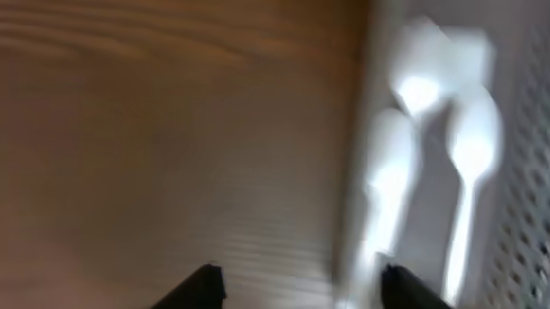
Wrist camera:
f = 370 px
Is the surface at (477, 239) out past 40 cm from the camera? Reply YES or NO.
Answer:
NO
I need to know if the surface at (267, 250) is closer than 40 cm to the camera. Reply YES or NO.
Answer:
YES
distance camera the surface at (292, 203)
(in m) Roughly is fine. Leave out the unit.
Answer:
0.28
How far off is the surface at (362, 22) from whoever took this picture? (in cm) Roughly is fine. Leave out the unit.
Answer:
26
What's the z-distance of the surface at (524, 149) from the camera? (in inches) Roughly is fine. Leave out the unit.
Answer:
9
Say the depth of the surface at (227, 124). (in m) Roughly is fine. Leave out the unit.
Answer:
0.27
